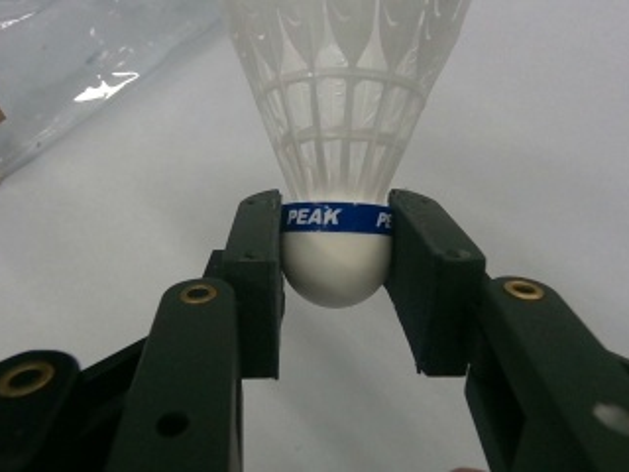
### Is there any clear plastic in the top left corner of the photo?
Yes, there is.

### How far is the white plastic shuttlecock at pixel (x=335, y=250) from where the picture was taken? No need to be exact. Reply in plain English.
That's 88 mm.

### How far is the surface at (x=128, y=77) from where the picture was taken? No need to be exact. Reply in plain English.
The camera is 234 mm from the surface at (x=128, y=77).

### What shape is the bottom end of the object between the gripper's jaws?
Rounded, like a dome

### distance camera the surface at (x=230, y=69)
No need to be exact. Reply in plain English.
It's roughly 232 mm from the lens.

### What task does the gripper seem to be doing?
Gripping a shuttlecock

